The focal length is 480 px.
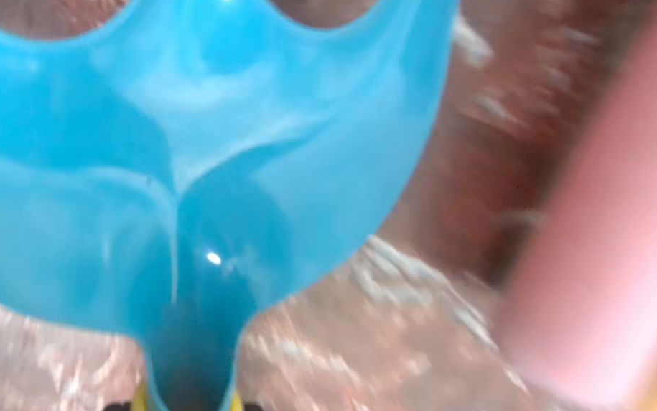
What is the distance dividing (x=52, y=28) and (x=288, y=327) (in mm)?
84

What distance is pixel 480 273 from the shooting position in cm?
13.6

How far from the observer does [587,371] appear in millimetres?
115

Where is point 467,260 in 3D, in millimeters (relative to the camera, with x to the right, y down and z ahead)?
(30, 11, 132)

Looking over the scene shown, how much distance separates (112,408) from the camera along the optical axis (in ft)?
0.282

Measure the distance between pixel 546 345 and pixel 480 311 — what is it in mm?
27

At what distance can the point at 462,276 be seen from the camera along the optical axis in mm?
134

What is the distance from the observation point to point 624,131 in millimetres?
106

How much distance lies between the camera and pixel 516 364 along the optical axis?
0.119 metres

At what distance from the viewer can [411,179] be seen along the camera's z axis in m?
0.116

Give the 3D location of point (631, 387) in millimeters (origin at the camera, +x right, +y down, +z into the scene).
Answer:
(54, 32, 120)

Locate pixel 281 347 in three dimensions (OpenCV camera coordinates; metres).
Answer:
(-0.013, 0.032, 0.126)

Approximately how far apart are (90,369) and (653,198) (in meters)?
0.116

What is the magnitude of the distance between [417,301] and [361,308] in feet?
0.046

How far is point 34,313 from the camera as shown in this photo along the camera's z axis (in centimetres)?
9.4

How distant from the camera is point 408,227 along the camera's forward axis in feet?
0.401
